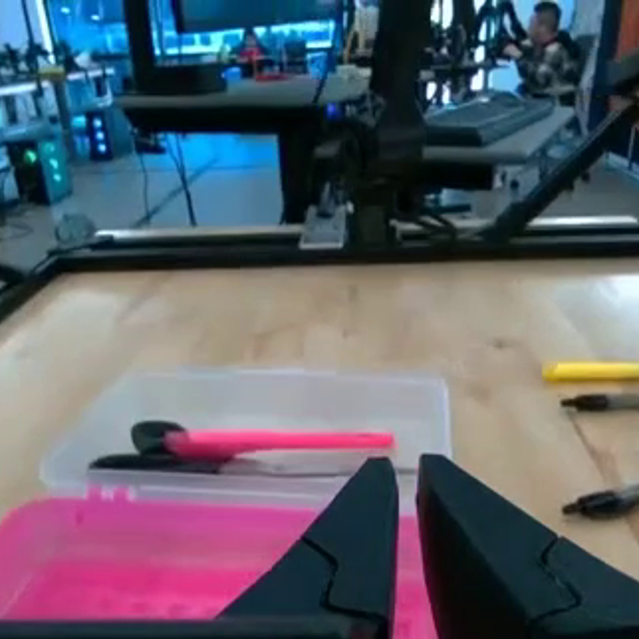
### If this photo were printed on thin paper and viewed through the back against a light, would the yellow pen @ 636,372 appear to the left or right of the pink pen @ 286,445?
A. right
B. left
B.

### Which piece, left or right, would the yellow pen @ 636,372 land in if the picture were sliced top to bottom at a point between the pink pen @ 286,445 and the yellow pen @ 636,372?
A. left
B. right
B.

